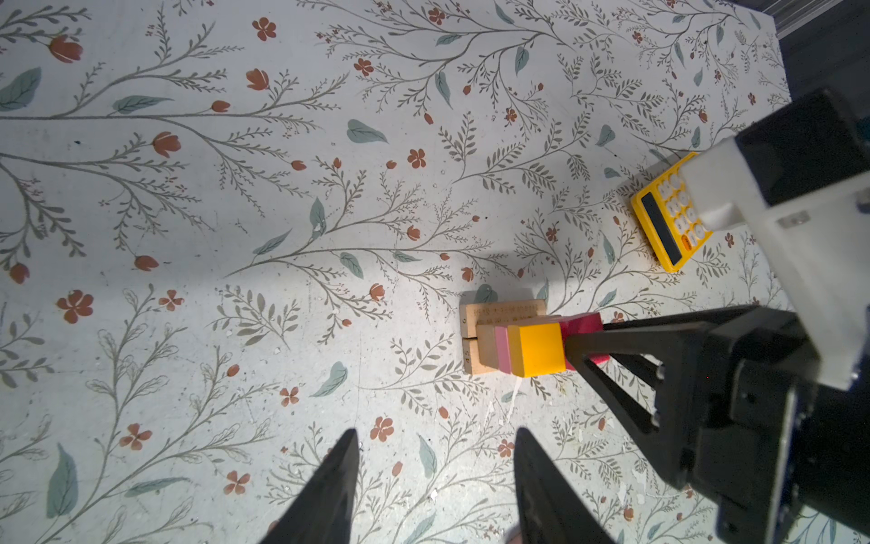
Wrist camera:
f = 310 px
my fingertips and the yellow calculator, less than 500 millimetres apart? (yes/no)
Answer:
Yes.
